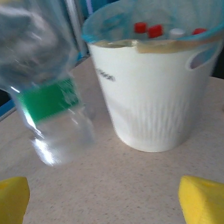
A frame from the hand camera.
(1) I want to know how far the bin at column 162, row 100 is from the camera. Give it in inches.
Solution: ~13.1 in.
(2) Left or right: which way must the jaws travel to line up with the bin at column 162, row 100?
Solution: Right.
